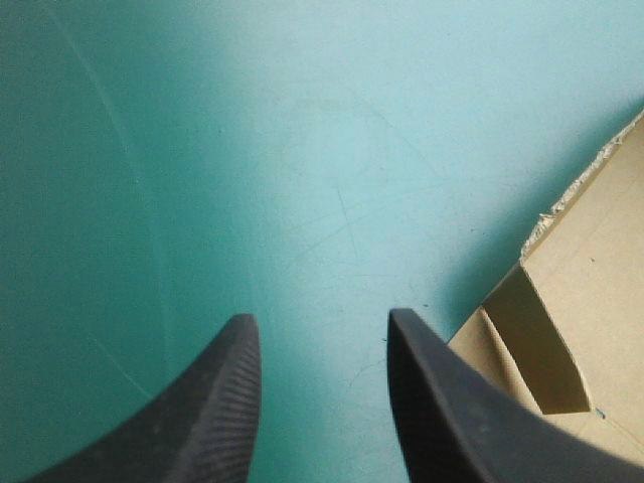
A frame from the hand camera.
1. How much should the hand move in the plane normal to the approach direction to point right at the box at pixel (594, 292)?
right 21.7 cm, down 12.3 cm
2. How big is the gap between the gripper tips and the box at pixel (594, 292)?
about 35.0 cm
